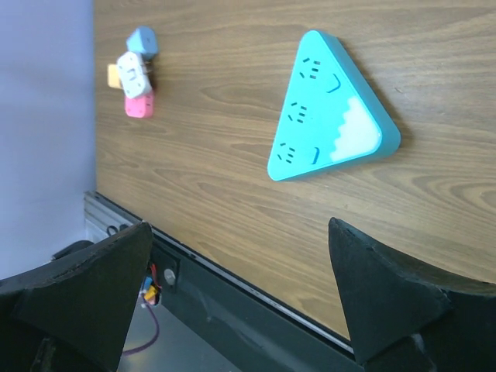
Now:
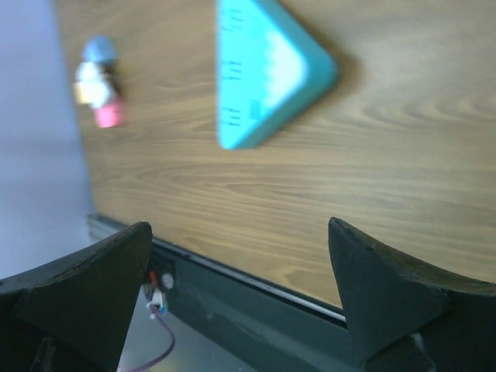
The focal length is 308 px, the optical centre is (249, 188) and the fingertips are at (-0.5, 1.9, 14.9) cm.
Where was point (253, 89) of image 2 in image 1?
[317, 138]
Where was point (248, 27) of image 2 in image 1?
[324, 79]
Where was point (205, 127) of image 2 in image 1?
[247, 147]
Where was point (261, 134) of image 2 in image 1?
[309, 174]
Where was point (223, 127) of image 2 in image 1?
[271, 158]
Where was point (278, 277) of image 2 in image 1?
[290, 299]
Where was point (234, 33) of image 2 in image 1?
[309, 81]
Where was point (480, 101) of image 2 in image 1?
out of view
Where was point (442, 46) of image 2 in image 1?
out of view
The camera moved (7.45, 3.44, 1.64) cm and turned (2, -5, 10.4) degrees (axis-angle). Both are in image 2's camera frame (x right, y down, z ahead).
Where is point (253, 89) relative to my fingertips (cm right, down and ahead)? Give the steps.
Same point in image 1: (317, 138)
Lens distortion: small
Corrected for the turn = (317, 138) rotated by (-2, 5, -10.4) degrees = (336, 134)
Disparity in x = 336 − 253 = 83 px
Pixels from centre = 336 − 249 = 87 px
Depth = (focal length × move right − pixels from centre × move ahead) ÷ disparity = (308 × 7.45 − 87 × 1.64) ÷ 83 = (2294.6 − 142.68) ÷ 83 = 2151.92 ÷ 83 = 25.9 cm
Right of the camera = (x − centre x) × depth ÷ focal length = (253 − 249) × 25.9 ÷ 308 = 0.3 cm
Down from the camera = (y − centre y) × depth ÷ focal length = (89 − 188) × 25.9 ÷ 308 = -8.3 cm
Offset = (right, down, depth) − fingertips = (0.3, -8.3, 25.9) − (-0.5, 1.9, 14.9) = (0.8, -10.2, 11.0) cm
Is that point where the fingertips would close? no
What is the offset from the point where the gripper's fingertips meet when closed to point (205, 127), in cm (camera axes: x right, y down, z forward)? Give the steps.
Same point in image 1: (247, 147)
Lens distortion: small
Corrected for the turn = (247, 147) rotated by (-2, 5, -10.4) degrees = (267, 156)
Disparity in x = 267 − 205 = 62 px
Pixels from centre = 267 − 249 = 18 px
Depth = (focal length × move right − pixels from centre × move ahead) ÷ disparity = (308 × 7.45 − 18 × 1.64) ÷ 62 = (2294.6 − 29.52) ÷ 62 = 2265.08 ÷ 62 = 36.5 cm
Right of the camera = (x − centre x) × depth ÷ focal length = (205 − 249) × 36.5 ÷ 308 = -5.2 cm
Down from the camera = (y − centre y) × depth ÷ focal length = (127 − 188) × 36.5 ÷ 308 = -7.2 cm
Offset = (right, down, depth) − fingertips = (-5.2, -7.2, 36.5) − (-0.5, 1.9, 14.9) = (-4.7, -9.1, 21.6) cm
Is that point where the fingertips would close? no
